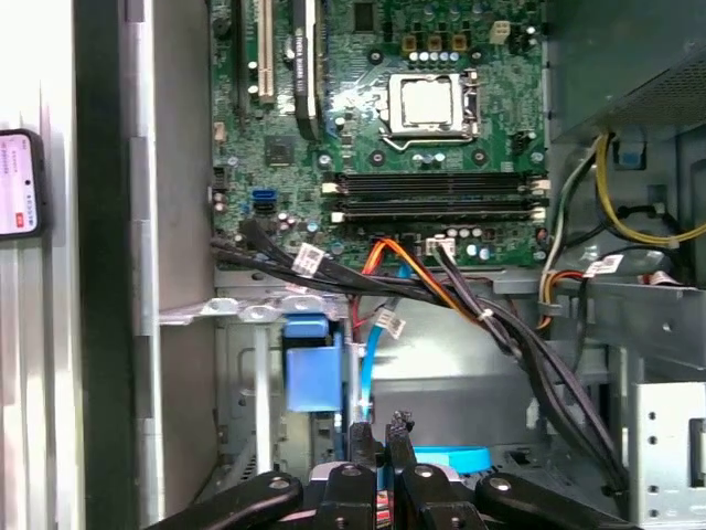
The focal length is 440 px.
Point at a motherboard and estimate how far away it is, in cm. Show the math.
Position in the image: (373, 120)
Opposite edges: (213, 134), (544, 134)
Apparent size = 544 - 213 = 331 px
Actual size ~ 24.2 cm
Depth = focal length * actual size / apparent size = 440 * 24.2 / 331 = 32.2 cm
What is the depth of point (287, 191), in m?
0.32
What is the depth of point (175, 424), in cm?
23.8
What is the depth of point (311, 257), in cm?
24.8
